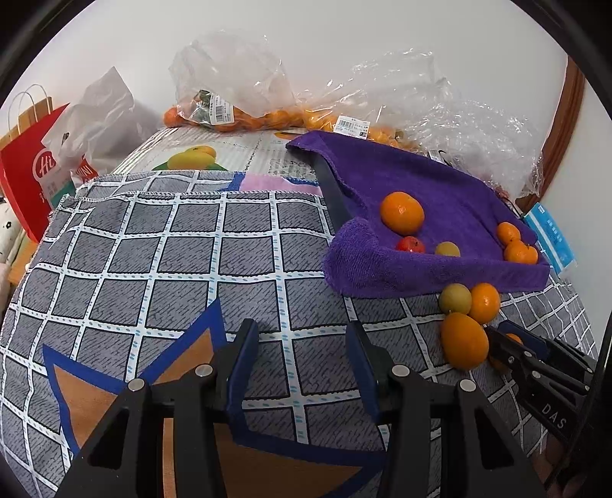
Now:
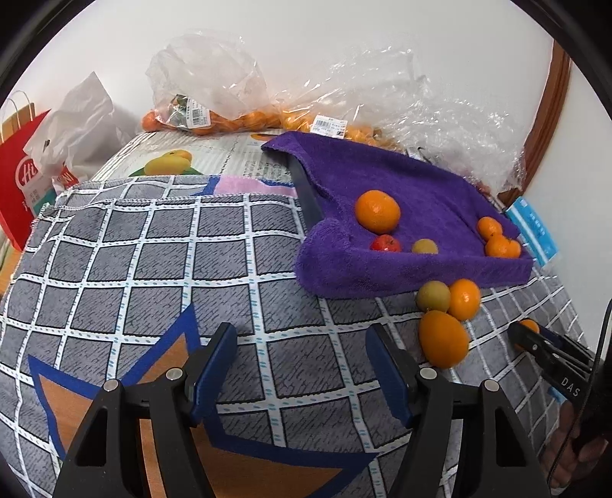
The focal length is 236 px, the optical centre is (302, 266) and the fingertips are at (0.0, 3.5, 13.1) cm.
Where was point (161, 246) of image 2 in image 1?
[186, 240]
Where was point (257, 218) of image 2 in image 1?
[284, 215]
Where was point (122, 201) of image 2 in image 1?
[145, 194]
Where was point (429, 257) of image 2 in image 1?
[452, 260]
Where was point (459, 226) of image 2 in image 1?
[479, 230]
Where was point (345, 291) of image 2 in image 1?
[371, 291]
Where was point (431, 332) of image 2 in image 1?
[452, 334]
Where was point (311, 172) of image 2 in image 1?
[337, 172]
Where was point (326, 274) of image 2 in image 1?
[353, 273]
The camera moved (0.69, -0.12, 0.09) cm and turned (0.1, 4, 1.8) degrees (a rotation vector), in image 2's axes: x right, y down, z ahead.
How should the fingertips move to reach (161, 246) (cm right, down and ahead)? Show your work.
Same point in image 1: (186, 240)
Lens distortion: too large to triangulate
Depth by eye ≈ 14.8 cm
Right of the camera ≈ -10.2 cm
Down from the camera ≈ -1.5 cm
From the fingertips = (right, down, depth) − fingertips = (-10.2, -1.5, 14.8) − (0.0, 3.5, 13.1) = (-10.2, -5.0, 1.7) cm
Between the fingers? no
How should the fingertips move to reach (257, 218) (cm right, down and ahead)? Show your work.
Same point in image 1: (284, 215)
Lens distortion: small
With the camera's turn undone = (284, 215) rotated by (-0.1, -4, -1.8) degrees = (266, 216)
Shift in x = 266 − 257 = 9 px, too small to triangulate
Depth by eye ≈ 18.2 cm
Right of the camera = (x − centre x) × depth ÷ focal length = (257 − 302) × 18.2 ÷ 236 = -3.5 cm
Down from the camera = (y − centre y) × depth ÷ focal length = (218 − 266) × 18.2 ÷ 236 = -3.7 cm
From the fingertips = (right, down, depth) − fingertips = (-3.5, -3.7, 18.2) − (0.0, 3.5, 13.1) = (-3.5, -7.2, 5.1) cm
Between the fingers? no
